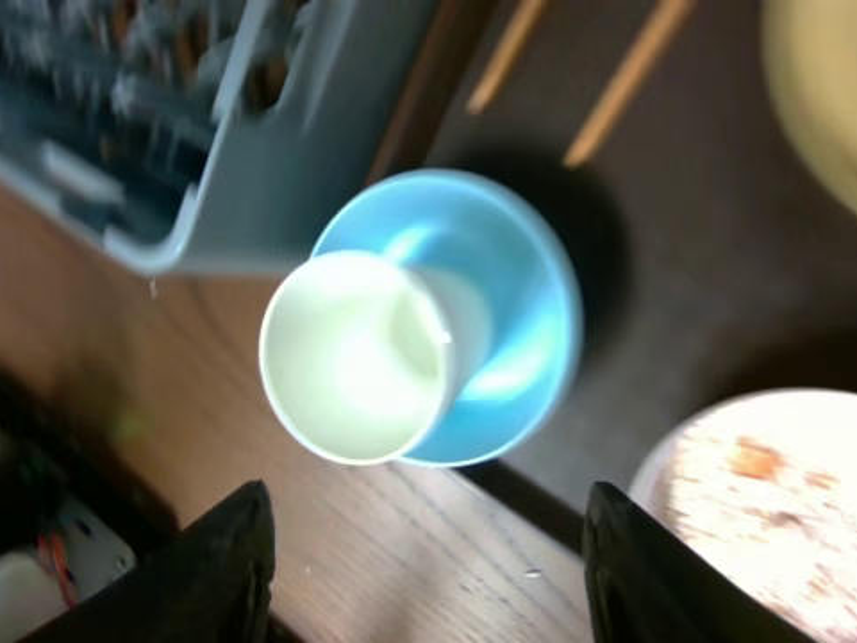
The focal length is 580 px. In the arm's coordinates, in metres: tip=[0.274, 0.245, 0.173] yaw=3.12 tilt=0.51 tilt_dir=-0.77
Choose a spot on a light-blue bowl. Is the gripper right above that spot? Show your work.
Light-blue bowl: pixel (436, 217)
Going straight down, the gripper lands at: (556, 384)
Gap right in the picture ~ -0.059 m
Gap up in the picture ~ 0.066 m
Picture right, in the arm's axes = (cos(yaw), sin(yaw)) = (cos(3.12), sin(3.12)) = (-1.000, 0.022)
Picture up, in the arm's axes = (-sin(yaw), cos(yaw)) = (-0.022, -1.000)
Move = gap right * picture right + gap up * picture up = -0.059 * (-1.000, 0.022) + 0.066 * (-0.022, -1.000) = (0.058, -0.067) m
Target = tip + move = (0.274, 0.245) + (0.058, -0.067) = (0.332, 0.178) m
Distance to move = sqrt(0.058**2 + (-0.067)**2) = 0.089 m
Lined up (within 0.02 m)? 0.089 >= 0.02, so no
